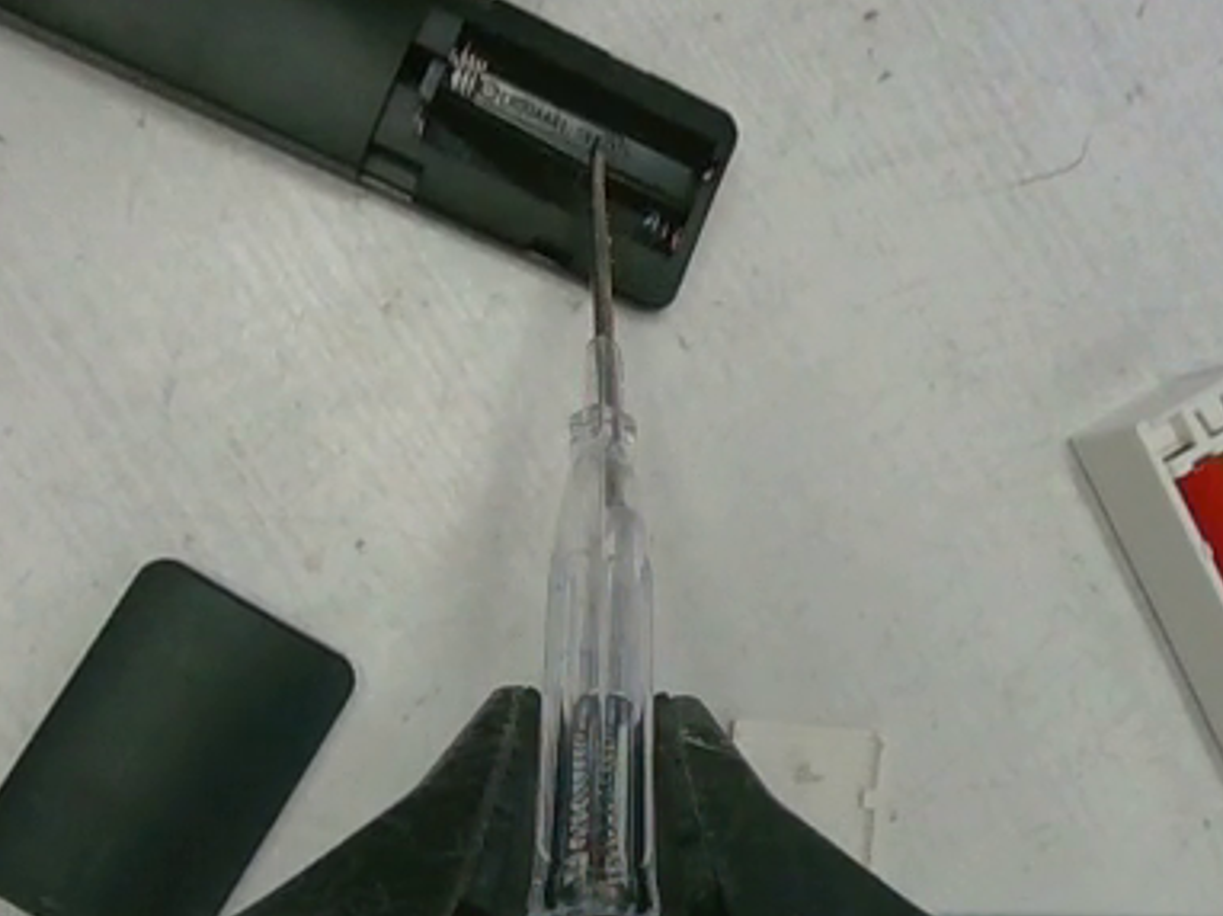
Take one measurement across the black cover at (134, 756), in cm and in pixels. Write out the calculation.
Physical size ≈ 3.8 cm
Edge pixels: (51, 705), (264, 835)
Apparent size = sqrt((264 - 51)^2 + (835 - 705)^2) = 250 px
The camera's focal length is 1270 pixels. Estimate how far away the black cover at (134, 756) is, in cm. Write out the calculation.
Distance = focal length * physical size / apparent size = 1270 * 3.8 / 250 = 19.3 cm
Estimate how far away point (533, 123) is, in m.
0.206
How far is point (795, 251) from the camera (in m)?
0.227
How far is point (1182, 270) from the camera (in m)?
0.246
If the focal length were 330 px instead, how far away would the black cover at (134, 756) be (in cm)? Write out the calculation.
Distance = focal length * physical size / apparent size = 330 * 3.8 / 250 = 5.0 cm
